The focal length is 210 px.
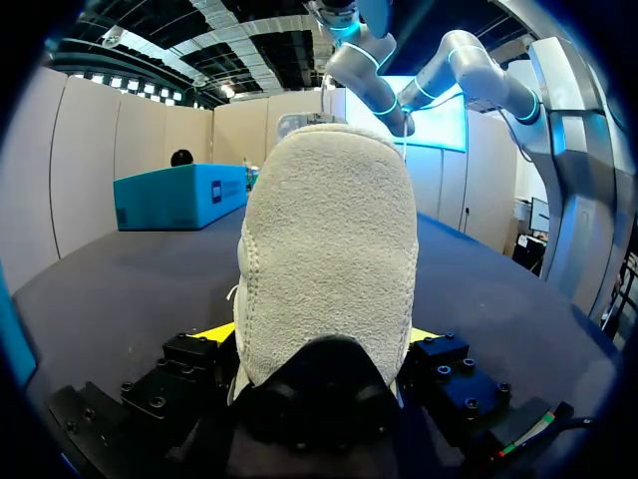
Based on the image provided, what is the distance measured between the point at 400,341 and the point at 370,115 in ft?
6.183

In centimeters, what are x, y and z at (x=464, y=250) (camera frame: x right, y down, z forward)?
(28.2, 1.2, 33.3)

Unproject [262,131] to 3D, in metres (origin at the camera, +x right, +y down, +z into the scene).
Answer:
(-0.646, -1.349, 2.202)

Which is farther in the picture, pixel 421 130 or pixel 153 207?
pixel 421 130

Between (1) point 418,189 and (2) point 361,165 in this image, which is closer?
(2) point 361,165

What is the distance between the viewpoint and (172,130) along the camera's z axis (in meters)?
1.756

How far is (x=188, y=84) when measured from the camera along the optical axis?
3390 mm

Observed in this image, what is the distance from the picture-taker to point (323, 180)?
76 mm

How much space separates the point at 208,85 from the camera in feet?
12.676

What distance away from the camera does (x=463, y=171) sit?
1875 millimetres

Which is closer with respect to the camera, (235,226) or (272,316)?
(272,316)

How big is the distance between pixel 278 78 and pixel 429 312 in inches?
237.09

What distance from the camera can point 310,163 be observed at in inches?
3.02

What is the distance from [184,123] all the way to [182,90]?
11.111 feet

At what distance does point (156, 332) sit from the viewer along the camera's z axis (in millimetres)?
122

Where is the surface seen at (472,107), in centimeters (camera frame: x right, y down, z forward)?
(197.1, -174.2, 169.2)

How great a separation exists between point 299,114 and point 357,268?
17.1cm

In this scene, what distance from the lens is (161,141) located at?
1653 mm

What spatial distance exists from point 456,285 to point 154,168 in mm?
2532

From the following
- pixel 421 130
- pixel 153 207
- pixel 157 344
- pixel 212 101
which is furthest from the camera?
pixel 212 101

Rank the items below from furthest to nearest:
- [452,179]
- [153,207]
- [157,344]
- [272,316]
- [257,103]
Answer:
[257,103] > [452,179] > [153,207] > [157,344] > [272,316]

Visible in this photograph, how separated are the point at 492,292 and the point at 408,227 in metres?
0.223

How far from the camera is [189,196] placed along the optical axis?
1.225 ft
